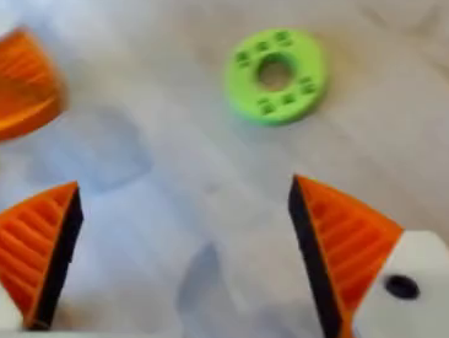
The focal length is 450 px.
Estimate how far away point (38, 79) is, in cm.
28.3
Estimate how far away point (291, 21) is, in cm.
43.0
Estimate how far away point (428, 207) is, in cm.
36.8
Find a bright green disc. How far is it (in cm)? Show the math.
Position in the image: (266, 106)
Endpoints: (226, 76), (326, 76)
Apparent size = 326 - 226 = 100 px
Real size ~ 8.8 cm
Distance from the camera = focal length * real size / apparent size = 450 * 8.8 / 100 = 39.6 cm
